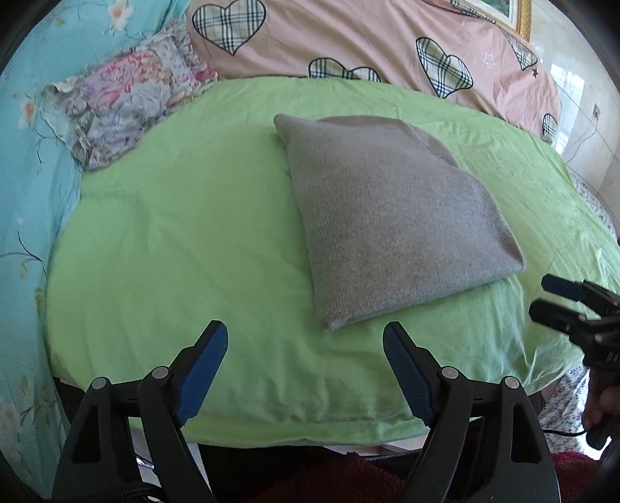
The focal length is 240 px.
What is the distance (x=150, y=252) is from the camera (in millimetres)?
196

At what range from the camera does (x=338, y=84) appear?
0.48m

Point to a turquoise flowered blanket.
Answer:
(27, 174)

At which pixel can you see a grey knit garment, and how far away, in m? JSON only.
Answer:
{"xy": [388, 217], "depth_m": 0.169}

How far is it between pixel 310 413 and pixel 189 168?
12.54 inches

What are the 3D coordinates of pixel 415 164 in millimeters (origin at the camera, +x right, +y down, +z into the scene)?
(110, -97, 206)

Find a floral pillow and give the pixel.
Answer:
[128,101]

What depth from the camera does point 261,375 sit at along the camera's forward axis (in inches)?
5.74

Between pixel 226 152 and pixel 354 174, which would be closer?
pixel 354 174

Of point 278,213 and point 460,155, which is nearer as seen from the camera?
point 278,213

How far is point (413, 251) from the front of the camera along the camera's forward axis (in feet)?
0.53

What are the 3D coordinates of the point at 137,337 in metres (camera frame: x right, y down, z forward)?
(-0.133, 0.061, 0.149)

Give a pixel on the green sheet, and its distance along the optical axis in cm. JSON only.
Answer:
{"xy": [174, 252], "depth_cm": 19.9}

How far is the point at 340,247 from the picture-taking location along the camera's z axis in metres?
0.16

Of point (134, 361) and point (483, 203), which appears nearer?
point (134, 361)

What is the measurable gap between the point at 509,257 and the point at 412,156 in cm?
15.4

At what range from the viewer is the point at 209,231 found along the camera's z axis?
8.44 inches

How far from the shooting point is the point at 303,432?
0.14m

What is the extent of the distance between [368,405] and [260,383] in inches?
3.02

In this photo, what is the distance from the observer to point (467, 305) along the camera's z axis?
0.18 m

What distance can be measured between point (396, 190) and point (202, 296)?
0.585 feet
